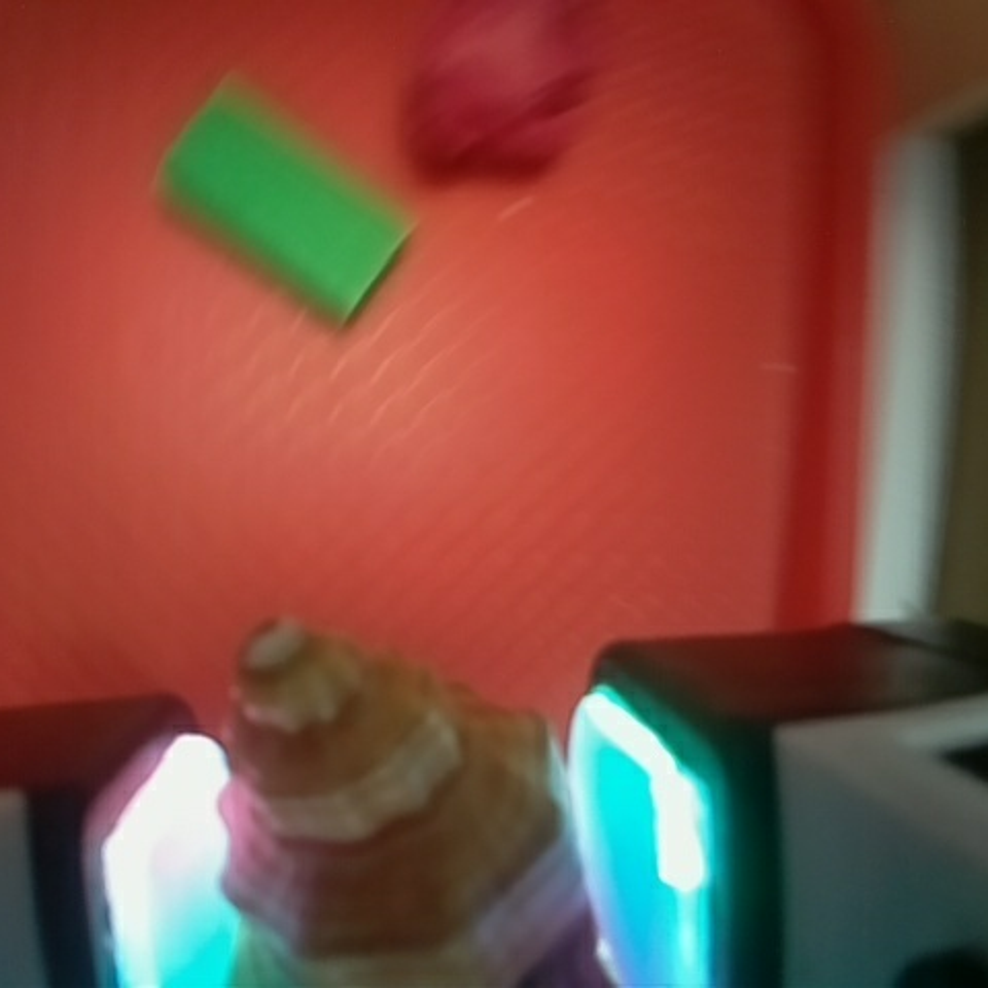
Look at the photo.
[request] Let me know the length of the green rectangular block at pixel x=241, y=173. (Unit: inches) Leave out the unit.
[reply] 2.4
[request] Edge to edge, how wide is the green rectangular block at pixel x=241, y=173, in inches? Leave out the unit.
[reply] 1.3
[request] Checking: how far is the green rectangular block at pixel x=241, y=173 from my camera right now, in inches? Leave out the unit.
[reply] 6.5
